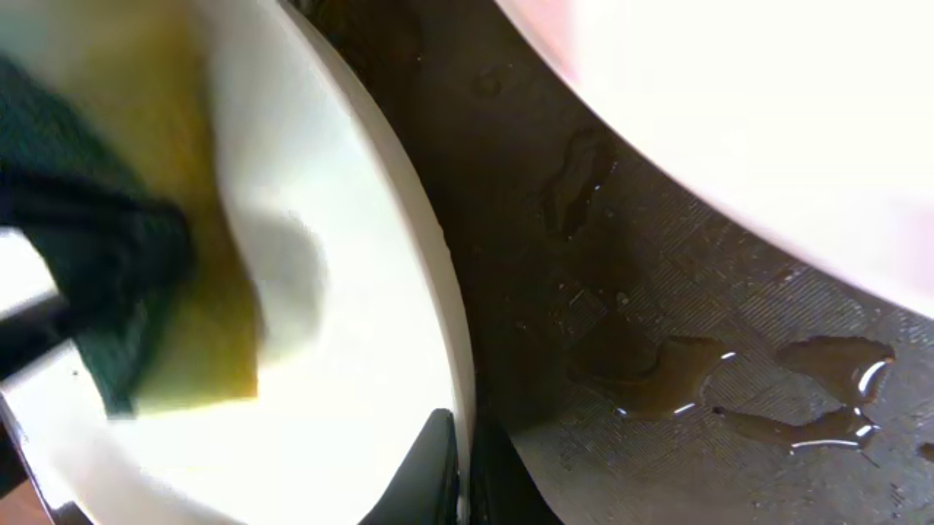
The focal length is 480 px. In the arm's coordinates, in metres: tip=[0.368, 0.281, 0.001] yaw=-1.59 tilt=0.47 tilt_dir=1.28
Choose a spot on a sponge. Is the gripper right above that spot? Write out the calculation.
Sponge: at (162, 321)
Where the gripper would land: (482, 408)
Error right in the picture ≈ -0.078 m
Error up in the picture ≈ 0.012 m
Picture right, in the arm's axes = (cos(yaw), sin(yaw)) = (cos(-1.59), sin(-1.59)) = (-0.019, -1.000)
Picture up, in the arm's axes = (-sin(yaw), cos(yaw)) = (1.000, -0.019)
Move = error right × picture right + error up × picture up = -0.078 × (-0.019, -1.000) + 0.012 × (1.000, -0.019) = (0.013, 0.078) m
Target = tip + move = (0.368, 0.281) + (0.013, 0.078) = (0.381, 0.359) m
Length of the move = √(0.013² + 0.078²) = 0.079 m
Lined up (within 0.02 m)? 0.079 ≥ 0.02, so no
